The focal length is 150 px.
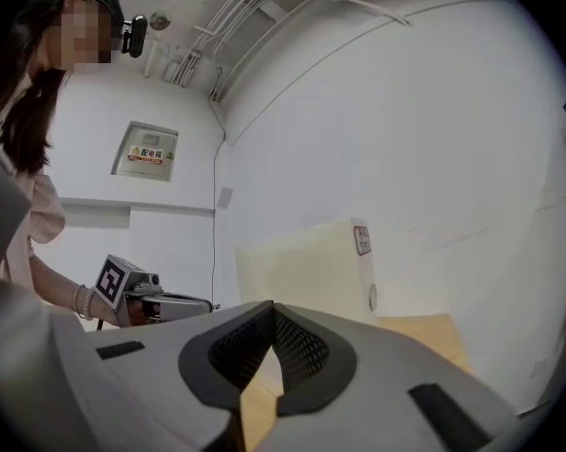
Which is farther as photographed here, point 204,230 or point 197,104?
point 197,104

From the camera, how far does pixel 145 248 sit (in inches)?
29.41

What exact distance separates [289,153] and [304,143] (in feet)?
0.35

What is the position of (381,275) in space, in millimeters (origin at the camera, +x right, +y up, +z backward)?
(356, -177, -465)

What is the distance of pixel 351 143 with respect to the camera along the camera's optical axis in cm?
55.1

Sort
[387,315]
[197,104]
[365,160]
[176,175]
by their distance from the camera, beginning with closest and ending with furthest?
[387,315], [365,160], [176,175], [197,104]

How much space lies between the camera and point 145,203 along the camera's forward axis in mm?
776

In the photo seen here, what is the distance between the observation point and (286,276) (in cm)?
18.2

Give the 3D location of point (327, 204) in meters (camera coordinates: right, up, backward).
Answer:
(0.193, 0.093, -0.628)

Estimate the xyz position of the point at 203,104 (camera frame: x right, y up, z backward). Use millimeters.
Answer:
(-879, 1390, -1248)

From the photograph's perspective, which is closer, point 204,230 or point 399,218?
point 399,218

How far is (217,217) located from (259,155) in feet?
1.99

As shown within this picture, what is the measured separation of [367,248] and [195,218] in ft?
3.87

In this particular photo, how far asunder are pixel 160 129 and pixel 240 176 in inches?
35.02

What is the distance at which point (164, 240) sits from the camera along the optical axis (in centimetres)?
84.8

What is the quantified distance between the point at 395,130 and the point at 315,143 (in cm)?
36.2

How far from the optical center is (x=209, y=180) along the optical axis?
114.6cm

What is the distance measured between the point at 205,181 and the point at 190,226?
0.41 meters

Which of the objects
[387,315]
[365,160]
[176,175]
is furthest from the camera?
[176,175]

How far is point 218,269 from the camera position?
1.09 m

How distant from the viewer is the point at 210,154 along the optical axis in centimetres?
119.7

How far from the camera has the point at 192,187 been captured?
1.03 metres

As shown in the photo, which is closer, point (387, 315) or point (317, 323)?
point (317, 323)
